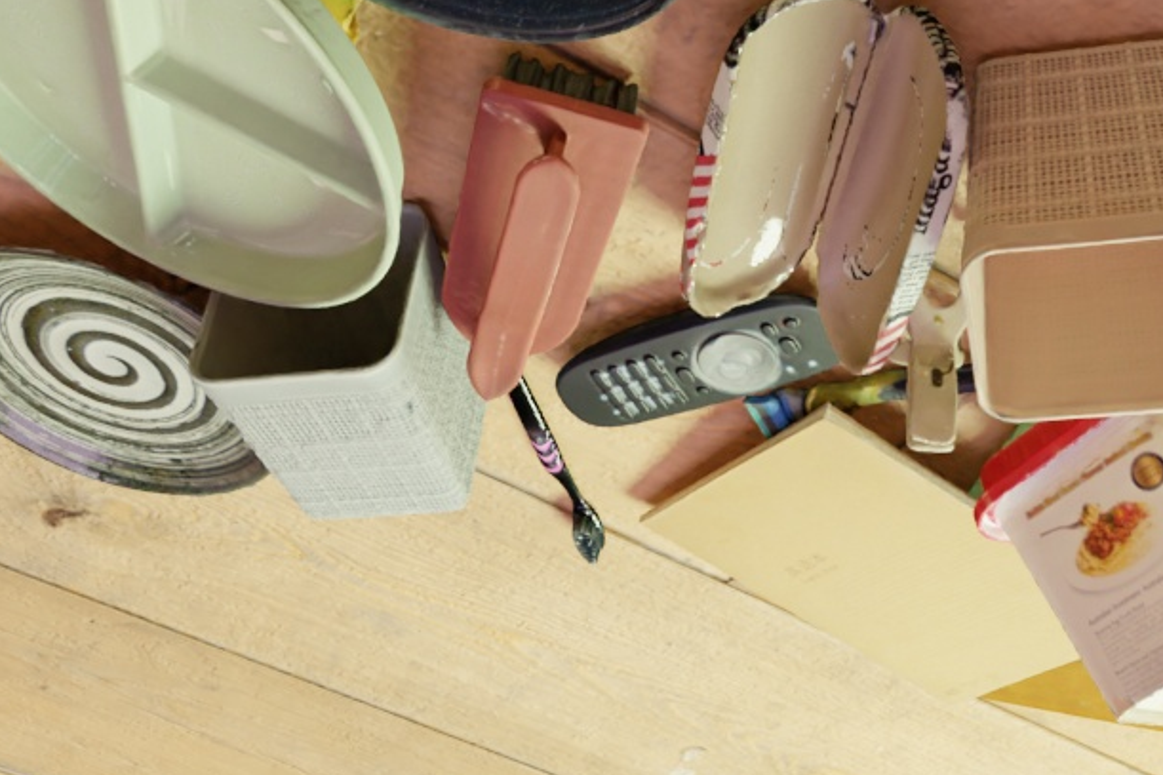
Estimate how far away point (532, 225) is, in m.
0.658
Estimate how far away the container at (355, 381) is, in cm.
74.7
